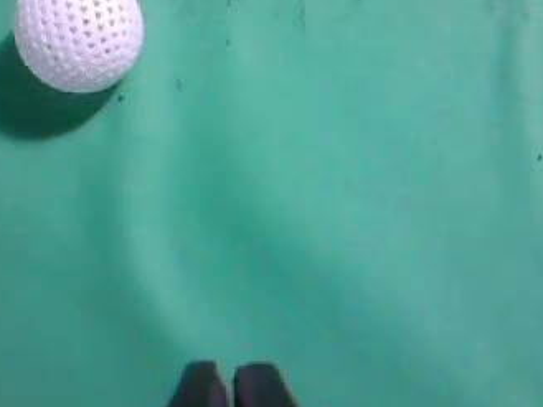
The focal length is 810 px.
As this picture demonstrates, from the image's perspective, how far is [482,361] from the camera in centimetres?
25.7

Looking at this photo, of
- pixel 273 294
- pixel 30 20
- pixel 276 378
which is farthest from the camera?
pixel 273 294

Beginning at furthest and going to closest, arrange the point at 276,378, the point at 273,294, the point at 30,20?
the point at 273,294
the point at 30,20
the point at 276,378

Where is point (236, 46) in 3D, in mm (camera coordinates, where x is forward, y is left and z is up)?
(273, 12, 53)

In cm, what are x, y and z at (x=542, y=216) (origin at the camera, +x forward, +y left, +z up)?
(26.4, -8.6, -0.4)

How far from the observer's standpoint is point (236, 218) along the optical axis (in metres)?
0.264

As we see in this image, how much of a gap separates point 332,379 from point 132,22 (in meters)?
0.128

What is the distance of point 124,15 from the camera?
0.805 ft

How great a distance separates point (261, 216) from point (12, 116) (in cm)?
9.1

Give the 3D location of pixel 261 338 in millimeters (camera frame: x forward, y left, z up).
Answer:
(258, 3, -43)

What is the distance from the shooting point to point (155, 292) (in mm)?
259

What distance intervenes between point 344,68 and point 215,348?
10.2 cm

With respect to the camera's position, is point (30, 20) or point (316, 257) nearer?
point (30, 20)

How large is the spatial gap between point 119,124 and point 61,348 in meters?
0.075

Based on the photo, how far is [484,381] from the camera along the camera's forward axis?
0.256m

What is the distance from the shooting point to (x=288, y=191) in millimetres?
265

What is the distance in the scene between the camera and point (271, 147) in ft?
0.879

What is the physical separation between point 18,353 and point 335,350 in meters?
0.101

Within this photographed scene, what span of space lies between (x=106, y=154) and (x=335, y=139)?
3.00 inches

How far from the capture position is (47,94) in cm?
27.0

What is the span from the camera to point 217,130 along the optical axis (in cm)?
26.8

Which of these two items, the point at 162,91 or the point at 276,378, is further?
the point at 162,91
